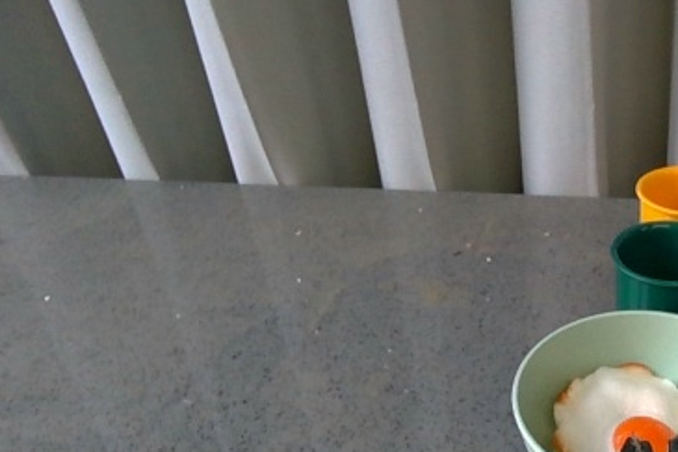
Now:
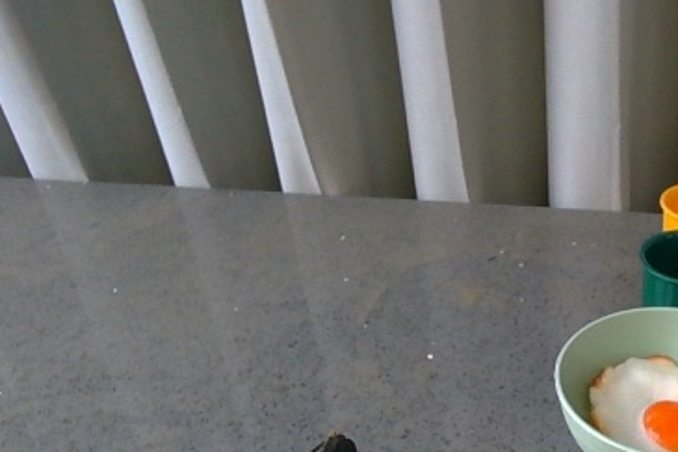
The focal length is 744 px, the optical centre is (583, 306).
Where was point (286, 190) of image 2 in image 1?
[241, 181]
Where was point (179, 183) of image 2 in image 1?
[126, 175]
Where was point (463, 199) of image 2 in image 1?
[429, 187]
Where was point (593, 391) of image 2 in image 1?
[558, 408]
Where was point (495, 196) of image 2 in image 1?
[464, 182]
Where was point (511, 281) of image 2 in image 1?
[477, 279]
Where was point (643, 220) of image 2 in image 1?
[622, 206]
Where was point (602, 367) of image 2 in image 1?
[569, 379]
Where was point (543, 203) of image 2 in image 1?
[516, 189]
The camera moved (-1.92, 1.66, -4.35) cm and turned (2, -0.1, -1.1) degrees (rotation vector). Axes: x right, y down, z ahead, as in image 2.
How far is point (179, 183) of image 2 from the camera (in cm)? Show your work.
Same point in image 1: (126, 175)
Lens distortion: small
Without the rotation = (126, 175) rotated by (-2, 0.1, 1.1) degrees = (133, 193)
Disparity in x = 133 - 179 = -46 px
Pixels from centre = 133 - 583 = -450 px
Depth = (focal length × move right - pixels from centre × move ahead) / disparity = (744 × (-1.92) - (-450) × (-4.35)) / (-46) = (-1428.48 - 1957.5) / (-46) = -3385.98 / (-46) = 73.6 cm
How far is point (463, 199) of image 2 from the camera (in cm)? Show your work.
Same point in image 1: (429, 187)
Lens distortion: small
Without the rotation = (429, 187) rotated by (-2, 0.1, 1.1) degrees = (433, 211)
Disparity in x = 433 - 463 = -30 px
Pixels from centre = 433 - 583 = -150 px
Depth = (focal length × move right - pixels from centre × move ahead) / disparity = (744 × (-1.92) - (-150) × (-4.35)) / (-30) = (-1428.48 - 652.5) / (-30) = -2080.98 / (-30) = 69.4 cm
